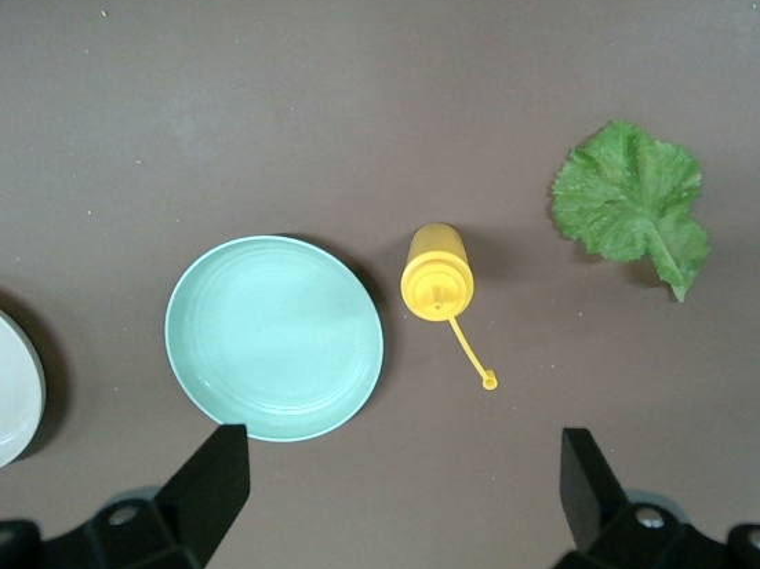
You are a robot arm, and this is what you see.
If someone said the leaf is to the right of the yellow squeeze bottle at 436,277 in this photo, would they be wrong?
No

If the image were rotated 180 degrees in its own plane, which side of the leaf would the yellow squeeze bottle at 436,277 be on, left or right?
Right

